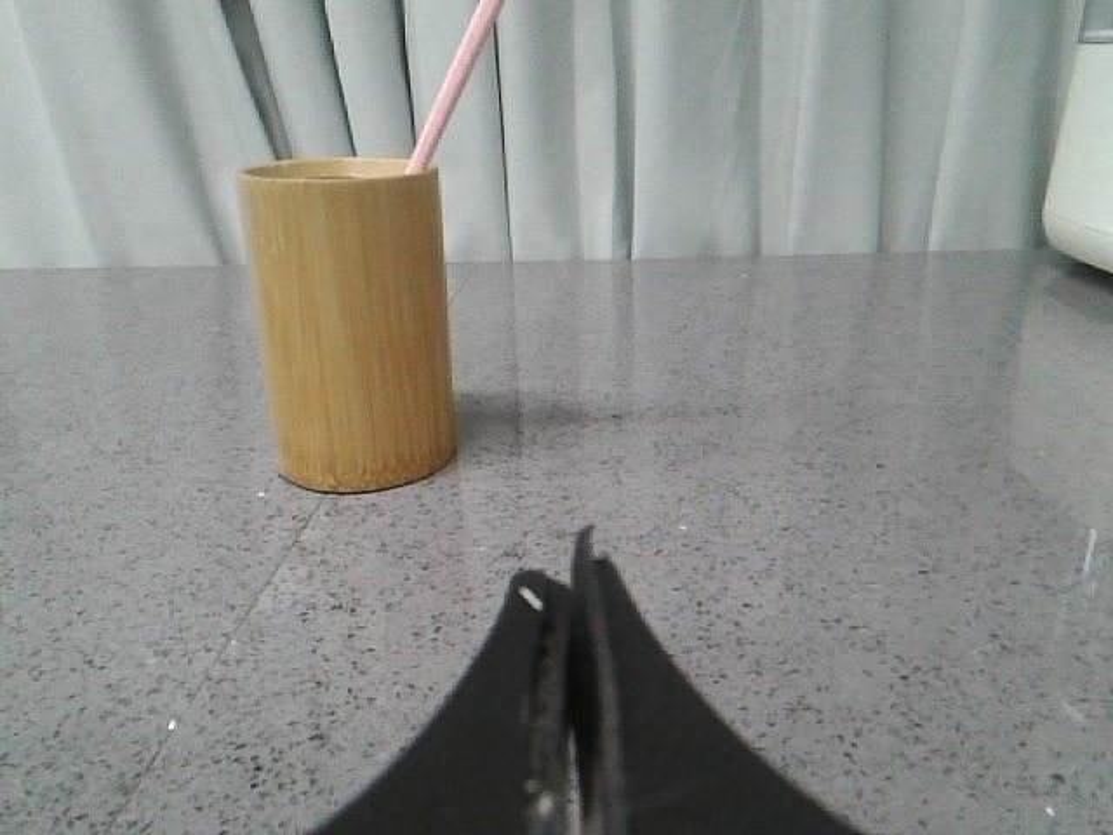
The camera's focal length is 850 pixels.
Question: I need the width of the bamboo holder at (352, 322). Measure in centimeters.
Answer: Roughly 7.5 cm.

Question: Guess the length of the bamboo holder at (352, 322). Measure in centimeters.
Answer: Roughly 15.0 cm.

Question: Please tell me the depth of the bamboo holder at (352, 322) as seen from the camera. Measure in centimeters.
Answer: Roughly 33.7 cm.

